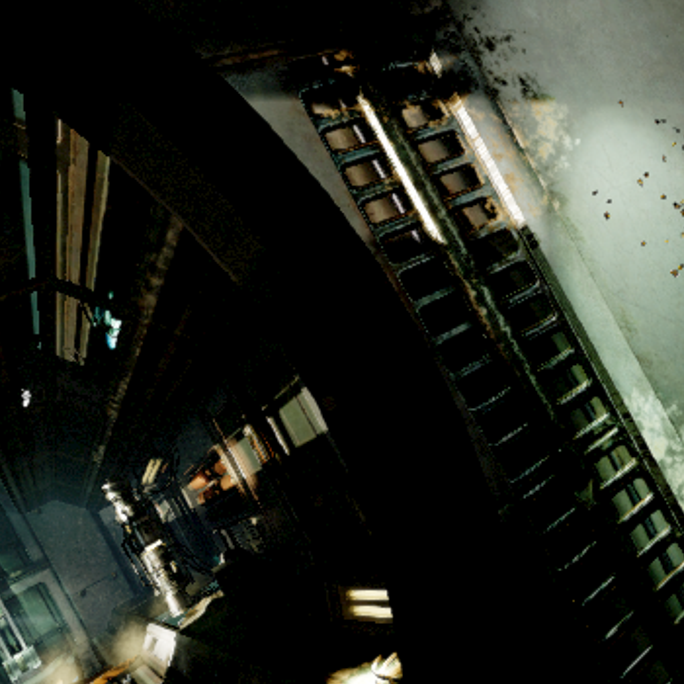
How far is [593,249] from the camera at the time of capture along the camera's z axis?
238 centimetres

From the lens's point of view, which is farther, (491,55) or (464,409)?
(491,55)

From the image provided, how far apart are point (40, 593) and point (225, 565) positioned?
1154 centimetres

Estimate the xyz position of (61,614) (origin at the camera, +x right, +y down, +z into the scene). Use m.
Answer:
(-7.97, 7.71, 16.15)

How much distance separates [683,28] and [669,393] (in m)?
1.73

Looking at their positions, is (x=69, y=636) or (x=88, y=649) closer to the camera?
(x=88, y=649)

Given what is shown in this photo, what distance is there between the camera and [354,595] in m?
4.24

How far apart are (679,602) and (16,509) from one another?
56.6ft

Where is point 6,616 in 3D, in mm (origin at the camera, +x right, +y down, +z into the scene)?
(-9006, 7340, 15180)

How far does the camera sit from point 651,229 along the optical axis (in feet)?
8.39

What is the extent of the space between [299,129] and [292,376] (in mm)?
4575

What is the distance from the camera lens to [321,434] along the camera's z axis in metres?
6.38

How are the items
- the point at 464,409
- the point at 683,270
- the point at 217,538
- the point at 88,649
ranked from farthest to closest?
the point at 88,649
the point at 217,538
the point at 683,270
the point at 464,409

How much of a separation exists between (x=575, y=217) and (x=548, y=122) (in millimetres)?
377

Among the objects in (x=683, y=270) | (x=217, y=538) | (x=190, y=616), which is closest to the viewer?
(x=683, y=270)

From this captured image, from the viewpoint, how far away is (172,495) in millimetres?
13619

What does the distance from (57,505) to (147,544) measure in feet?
32.8

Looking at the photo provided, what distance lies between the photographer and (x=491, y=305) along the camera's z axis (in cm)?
209

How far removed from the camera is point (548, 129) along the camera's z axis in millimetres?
2490

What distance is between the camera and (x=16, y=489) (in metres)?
12.8

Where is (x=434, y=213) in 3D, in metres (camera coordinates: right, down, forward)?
(0.29, -0.38, 2.12)

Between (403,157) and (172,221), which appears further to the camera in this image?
(172,221)

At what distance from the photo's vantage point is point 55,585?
53.7 ft
